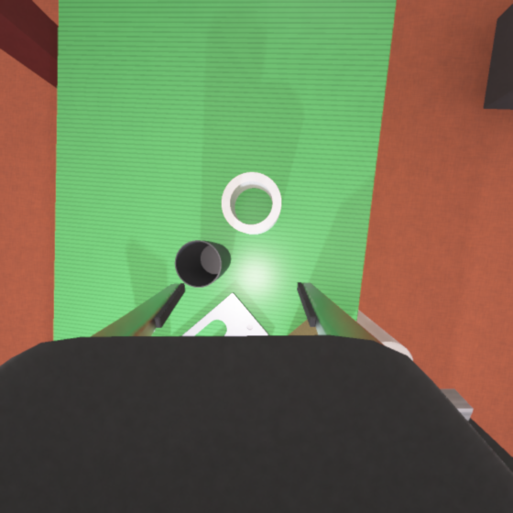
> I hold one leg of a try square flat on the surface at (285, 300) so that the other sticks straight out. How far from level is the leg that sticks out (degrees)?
90
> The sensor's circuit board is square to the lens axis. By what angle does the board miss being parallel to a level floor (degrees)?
6
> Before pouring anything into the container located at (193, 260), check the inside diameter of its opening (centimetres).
7.1
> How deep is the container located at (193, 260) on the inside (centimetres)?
9.9
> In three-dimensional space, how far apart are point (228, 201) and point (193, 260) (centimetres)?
13.0
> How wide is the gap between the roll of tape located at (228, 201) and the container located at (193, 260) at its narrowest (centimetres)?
4.0
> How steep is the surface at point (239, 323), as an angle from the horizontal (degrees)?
0
